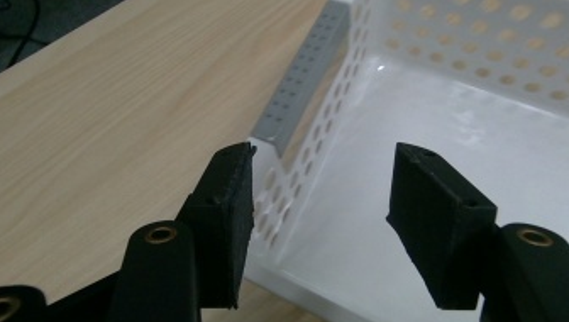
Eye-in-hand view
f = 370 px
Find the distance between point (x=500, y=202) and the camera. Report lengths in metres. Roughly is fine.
0.20
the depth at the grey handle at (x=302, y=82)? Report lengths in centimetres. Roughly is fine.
14
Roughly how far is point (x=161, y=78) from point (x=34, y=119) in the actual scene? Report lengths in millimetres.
87
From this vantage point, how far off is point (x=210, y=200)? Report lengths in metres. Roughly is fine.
0.08
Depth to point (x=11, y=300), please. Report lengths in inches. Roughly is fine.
2
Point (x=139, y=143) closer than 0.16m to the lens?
no
